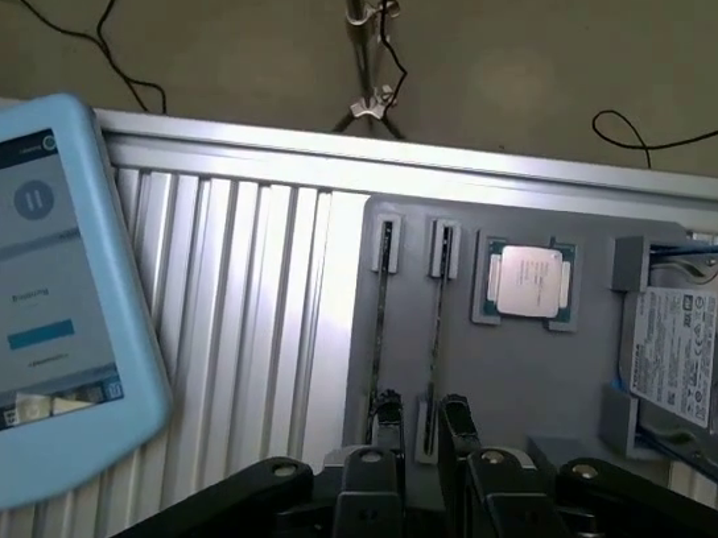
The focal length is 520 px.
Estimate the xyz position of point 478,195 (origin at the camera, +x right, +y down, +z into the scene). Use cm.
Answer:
(7.7, -4.7, 33.3)

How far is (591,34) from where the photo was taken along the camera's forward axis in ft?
3.85

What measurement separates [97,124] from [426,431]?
0.27 meters

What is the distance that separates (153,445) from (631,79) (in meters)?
1.25

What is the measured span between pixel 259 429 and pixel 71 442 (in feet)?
0.35

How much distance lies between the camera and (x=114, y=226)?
305mm

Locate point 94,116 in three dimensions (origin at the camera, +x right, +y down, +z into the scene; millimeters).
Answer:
(-159, -92, 313)

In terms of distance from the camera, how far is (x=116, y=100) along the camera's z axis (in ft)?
3.94

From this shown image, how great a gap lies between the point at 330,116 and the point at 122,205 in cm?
89.8

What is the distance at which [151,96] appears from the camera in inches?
46.99

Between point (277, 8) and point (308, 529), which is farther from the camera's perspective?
point (277, 8)

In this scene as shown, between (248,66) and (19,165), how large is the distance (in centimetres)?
97.7

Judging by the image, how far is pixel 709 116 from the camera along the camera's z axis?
1154 mm

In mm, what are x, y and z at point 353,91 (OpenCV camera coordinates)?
(-13, -407, 1184)

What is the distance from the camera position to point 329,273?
337 mm

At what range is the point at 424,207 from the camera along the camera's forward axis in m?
0.33

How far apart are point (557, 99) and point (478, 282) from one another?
3.340 feet

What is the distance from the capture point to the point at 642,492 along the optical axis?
0.303ft

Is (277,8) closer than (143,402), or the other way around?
(143,402)

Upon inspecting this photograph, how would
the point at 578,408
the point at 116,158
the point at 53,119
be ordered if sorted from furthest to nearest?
the point at 116,158, the point at 578,408, the point at 53,119

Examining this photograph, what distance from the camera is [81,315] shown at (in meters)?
0.31

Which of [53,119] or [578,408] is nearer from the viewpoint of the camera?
[53,119]

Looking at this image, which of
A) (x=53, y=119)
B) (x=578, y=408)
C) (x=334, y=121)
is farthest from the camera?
(x=334, y=121)
